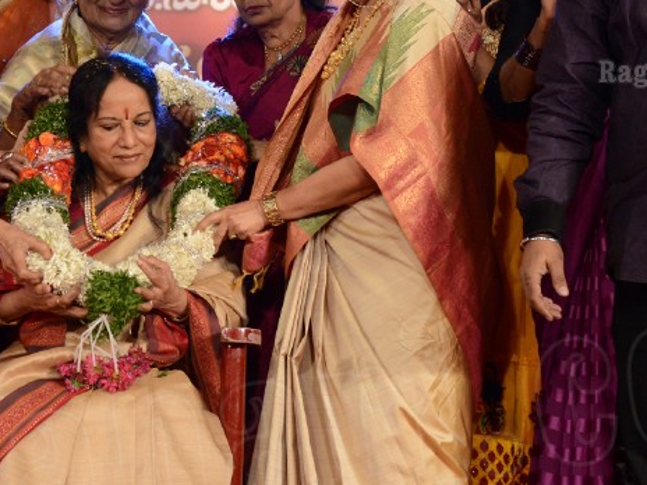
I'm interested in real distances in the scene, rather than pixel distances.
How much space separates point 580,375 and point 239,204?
0.91 meters

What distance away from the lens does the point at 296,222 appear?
4.15m

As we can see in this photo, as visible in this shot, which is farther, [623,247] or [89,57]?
[89,57]

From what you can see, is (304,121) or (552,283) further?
(304,121)

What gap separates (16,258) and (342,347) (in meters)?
0.82

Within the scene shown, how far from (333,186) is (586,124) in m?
0.64

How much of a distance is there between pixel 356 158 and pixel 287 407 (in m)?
0.62

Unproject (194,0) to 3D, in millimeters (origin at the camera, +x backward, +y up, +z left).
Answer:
(-8692, 1247, 665)

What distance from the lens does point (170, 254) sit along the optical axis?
3.93m

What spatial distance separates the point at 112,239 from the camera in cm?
406

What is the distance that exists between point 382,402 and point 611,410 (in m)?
0.55

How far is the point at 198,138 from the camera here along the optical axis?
421 cm

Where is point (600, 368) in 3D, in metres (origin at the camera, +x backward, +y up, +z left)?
(-4.09, -0.30, -0.66)

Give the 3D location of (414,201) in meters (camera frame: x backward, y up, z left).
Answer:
(-4.02, 0.10, -0.21)

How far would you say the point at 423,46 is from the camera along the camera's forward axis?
410 cm

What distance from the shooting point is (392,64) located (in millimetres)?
4095

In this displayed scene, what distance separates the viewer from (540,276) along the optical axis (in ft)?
11.8

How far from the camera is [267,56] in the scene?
4902mm

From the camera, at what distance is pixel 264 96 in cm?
470

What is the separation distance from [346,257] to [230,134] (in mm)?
423
